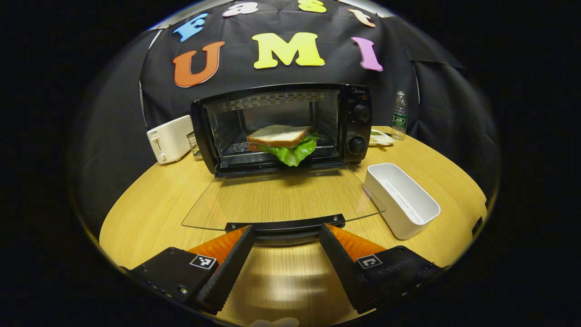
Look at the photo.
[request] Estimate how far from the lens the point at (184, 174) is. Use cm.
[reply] 31.1 cm
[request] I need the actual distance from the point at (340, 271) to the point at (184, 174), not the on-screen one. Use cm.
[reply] 39.8 cm
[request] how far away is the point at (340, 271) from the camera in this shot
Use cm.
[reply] 7.3 cm
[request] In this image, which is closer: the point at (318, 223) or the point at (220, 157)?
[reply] The point at (318, 223)
